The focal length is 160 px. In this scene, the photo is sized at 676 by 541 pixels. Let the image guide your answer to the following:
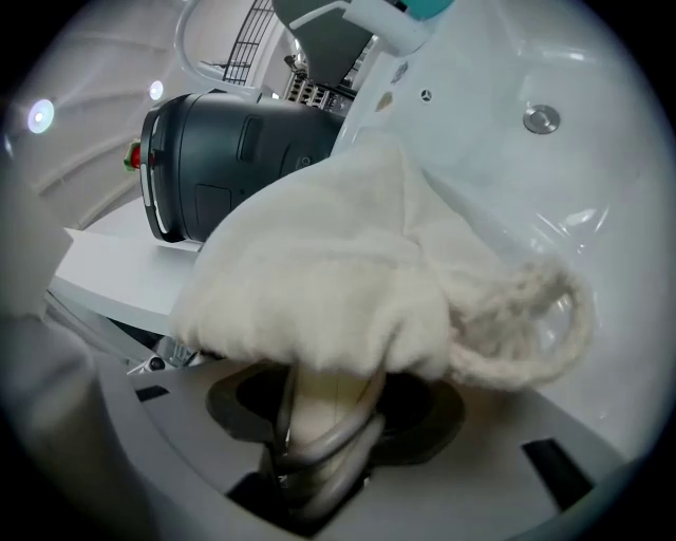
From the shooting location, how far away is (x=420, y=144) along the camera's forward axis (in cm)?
15.2

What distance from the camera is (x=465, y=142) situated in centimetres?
11.8

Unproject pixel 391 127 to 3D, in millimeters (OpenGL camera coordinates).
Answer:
(77, 199, -177)

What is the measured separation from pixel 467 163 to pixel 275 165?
0.437 m

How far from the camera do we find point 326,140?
0.370m

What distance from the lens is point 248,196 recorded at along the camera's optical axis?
1.375 ft

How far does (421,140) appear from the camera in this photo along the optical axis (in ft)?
0.493

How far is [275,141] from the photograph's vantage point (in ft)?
1.118

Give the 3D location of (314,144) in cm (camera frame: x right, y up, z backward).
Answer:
(-6.2, 33.6, -36.9)

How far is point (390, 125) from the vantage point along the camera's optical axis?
0.177m

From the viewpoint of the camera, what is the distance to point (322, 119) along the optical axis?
348 mm

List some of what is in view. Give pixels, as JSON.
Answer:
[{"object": "hair dryer", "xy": [316, 406]}]

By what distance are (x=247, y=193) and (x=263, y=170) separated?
8.6 centimetres
